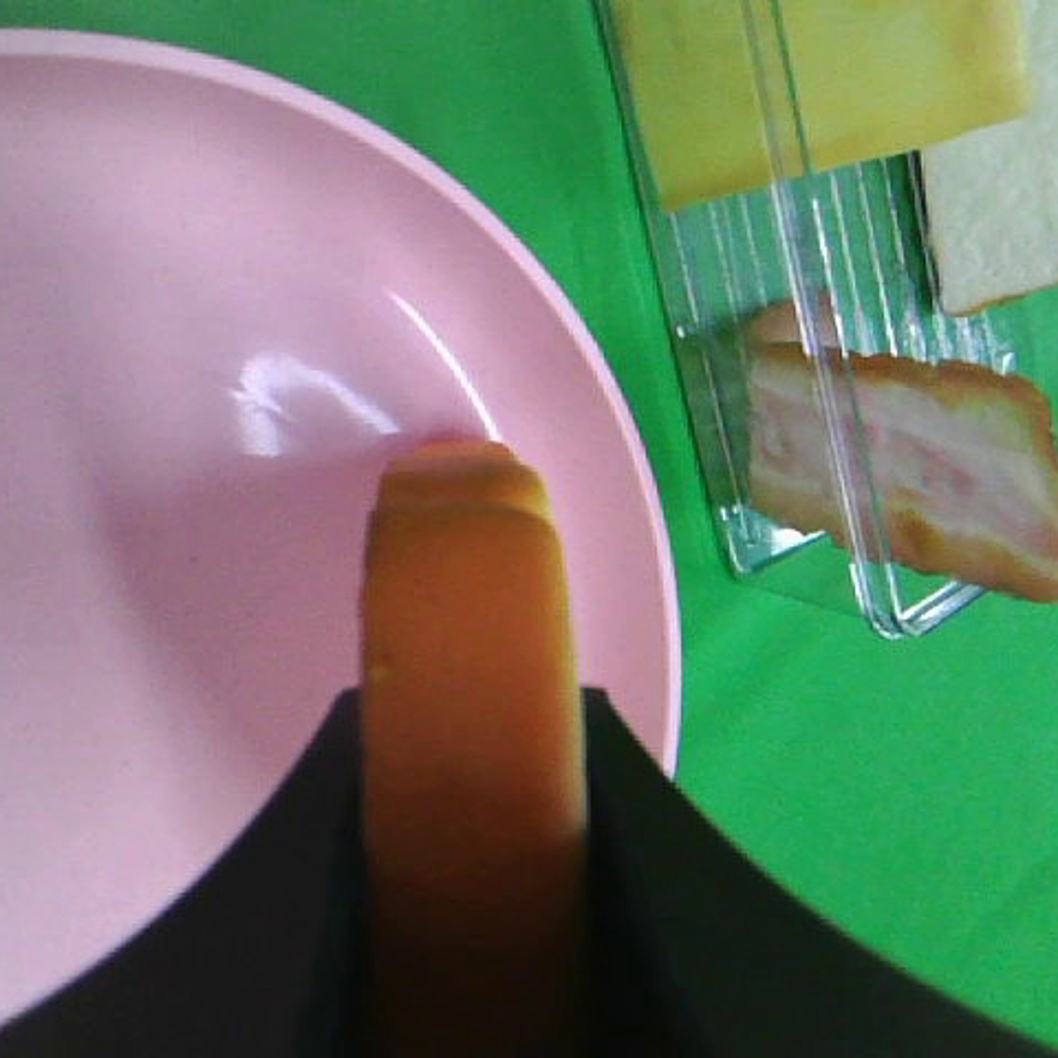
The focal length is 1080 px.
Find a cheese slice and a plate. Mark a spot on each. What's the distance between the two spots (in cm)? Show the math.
Cheese slice: pixel (474, 739), depth ≈ 8.7 cm
Plate: pixel (117, 307), depth ≈ 17.9 cm
Offset across the image ≈ 7.6 cm
Depth offset = 17.9 - 8.7 = 9.2 cm
Total distance = √(offset across the image² + depth offset²) = √(7.6² + 9.2²) = 11.9 cm
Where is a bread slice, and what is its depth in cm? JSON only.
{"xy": [1043, 197], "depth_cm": 27.8}
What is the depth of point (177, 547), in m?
0.187
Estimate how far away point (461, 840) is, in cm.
8.5
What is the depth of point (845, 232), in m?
0.292
